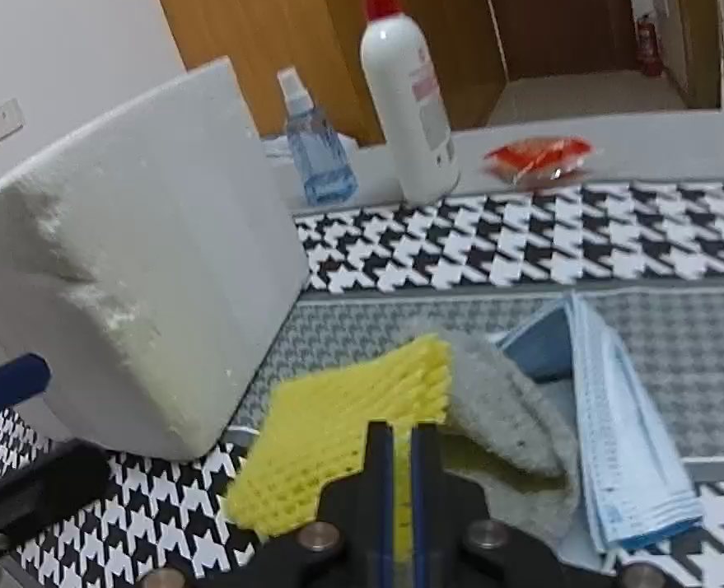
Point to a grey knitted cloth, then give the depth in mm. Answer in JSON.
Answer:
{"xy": [511, 421], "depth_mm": 161}

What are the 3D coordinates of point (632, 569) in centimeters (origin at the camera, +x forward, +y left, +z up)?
(6.2, -4.2, -4.3)

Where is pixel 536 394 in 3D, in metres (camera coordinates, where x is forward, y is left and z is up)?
(0.160, -0.058, -0.034)

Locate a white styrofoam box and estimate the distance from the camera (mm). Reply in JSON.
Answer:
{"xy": [128, 281], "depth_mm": 198}

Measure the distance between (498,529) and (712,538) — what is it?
4.33 inches

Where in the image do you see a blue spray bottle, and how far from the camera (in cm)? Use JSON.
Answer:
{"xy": [317, 149], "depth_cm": 43.3}

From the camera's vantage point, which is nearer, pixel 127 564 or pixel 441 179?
pixel 127 564

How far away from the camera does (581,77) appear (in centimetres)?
319.2

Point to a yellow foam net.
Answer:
[346,445]

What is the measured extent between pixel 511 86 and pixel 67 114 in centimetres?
307.5

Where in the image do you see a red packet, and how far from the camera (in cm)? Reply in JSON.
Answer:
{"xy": [535, 157], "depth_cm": 34.9}

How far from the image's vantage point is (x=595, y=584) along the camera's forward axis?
2.51 inches

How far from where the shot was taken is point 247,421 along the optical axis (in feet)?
0.821

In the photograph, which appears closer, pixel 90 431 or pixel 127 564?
pixel 127 564

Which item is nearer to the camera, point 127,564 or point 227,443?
point 127,564

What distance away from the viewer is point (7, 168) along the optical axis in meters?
1.026

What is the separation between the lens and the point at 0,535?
8.8 centimetres

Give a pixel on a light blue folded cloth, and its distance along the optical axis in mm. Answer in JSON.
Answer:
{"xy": [626, 445], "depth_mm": 149}

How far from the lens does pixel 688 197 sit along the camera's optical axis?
28.5 cm

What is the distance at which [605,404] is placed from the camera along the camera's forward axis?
0.516ft

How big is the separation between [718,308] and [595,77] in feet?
11.776

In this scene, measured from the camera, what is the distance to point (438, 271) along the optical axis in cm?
30.6

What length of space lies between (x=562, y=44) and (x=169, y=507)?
385.5 centimetres
